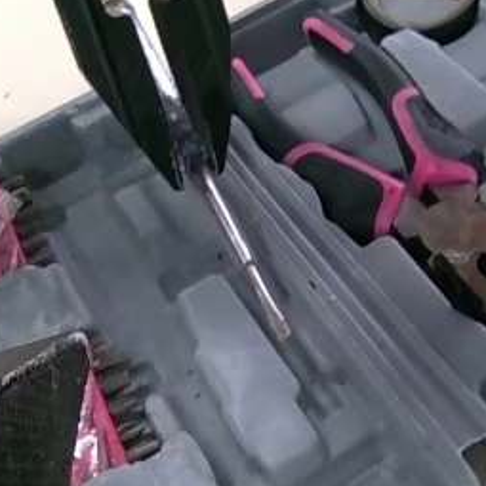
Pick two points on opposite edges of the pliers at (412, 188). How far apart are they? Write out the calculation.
True span ≈ 4.5 cm
Endpoints: (356, 242), (464, 140)
Apparent span = √((464 - 356)² + (242 - 140)²) = 149 px
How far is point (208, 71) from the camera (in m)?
0.198
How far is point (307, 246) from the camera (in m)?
0.212
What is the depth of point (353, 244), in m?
0.214
